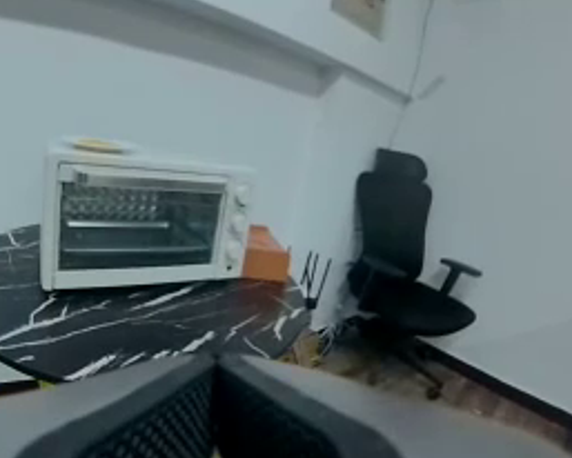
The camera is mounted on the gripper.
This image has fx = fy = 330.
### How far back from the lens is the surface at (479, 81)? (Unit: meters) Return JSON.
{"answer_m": 1.66}

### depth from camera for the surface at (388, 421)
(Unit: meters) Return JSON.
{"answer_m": 0.08}

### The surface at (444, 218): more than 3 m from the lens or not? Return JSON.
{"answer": false}

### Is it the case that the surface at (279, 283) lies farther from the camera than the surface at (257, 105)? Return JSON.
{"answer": false}

